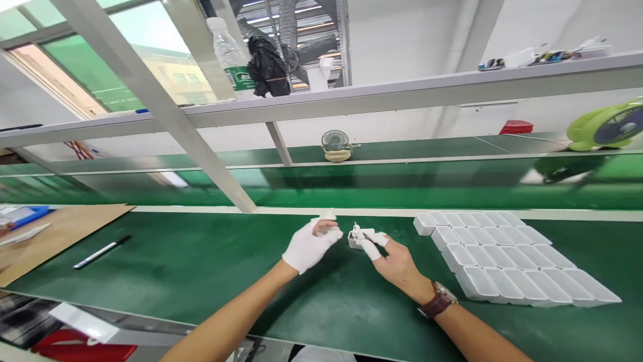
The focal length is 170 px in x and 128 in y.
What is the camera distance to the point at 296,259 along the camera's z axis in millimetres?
306

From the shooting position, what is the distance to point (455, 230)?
0.395 metres

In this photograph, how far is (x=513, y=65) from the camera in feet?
0.984

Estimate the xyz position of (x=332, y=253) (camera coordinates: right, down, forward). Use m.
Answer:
(0.030, 0.248, 0.436)

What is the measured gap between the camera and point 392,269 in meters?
0.290

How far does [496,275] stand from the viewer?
298 mm

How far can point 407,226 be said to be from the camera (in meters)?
0.488

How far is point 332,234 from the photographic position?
0.315 metres

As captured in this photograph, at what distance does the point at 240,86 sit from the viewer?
39.3 cm

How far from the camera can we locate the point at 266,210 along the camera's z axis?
624 millimetres

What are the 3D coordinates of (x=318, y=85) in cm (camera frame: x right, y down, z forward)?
(-0.5, -29.5, 38.6)
